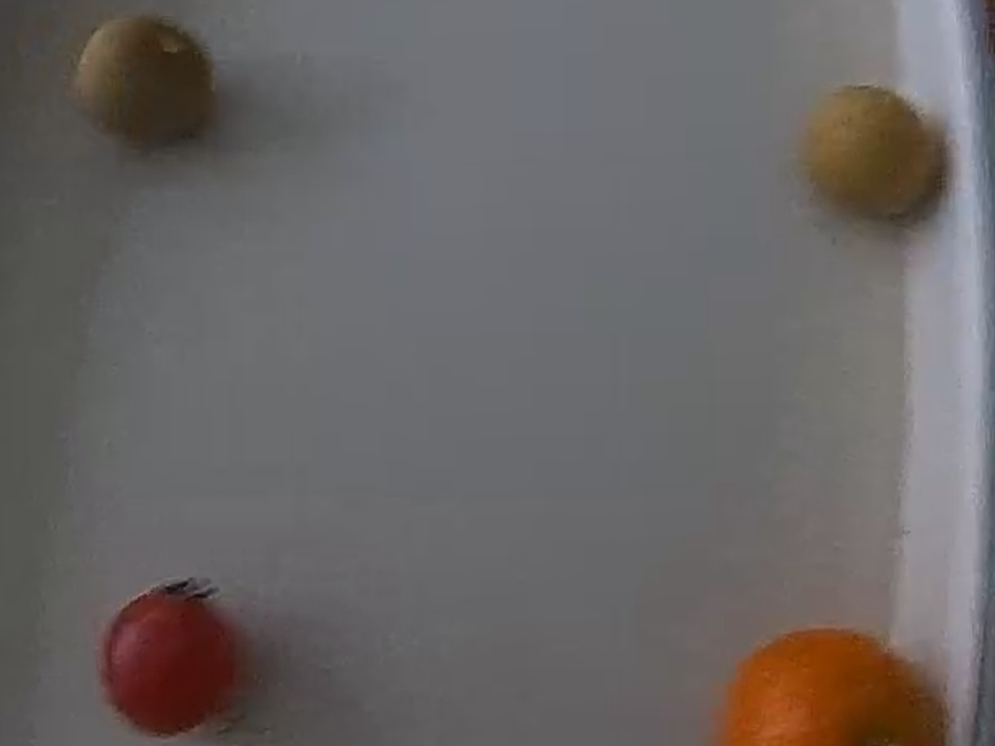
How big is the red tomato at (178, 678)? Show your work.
True span ≈ 2.5 cm
Opposite edges: (138, 597), (203, 727)
Span in the image = √((203 - 138)² + (727 - 597)²) = 145 px
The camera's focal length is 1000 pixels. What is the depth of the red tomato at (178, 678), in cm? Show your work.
Distance from the camera = focal length · true span / span in the image = 1000 · 2.5 / 145 = 17.2 cm
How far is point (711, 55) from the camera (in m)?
0.200
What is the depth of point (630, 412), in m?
0.188
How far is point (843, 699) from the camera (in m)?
0.154
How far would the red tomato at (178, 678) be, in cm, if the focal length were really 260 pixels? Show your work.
Distance from the camera = focal length · true span / span in the image = 260 · 2.5 / 145 = 4.5 cm
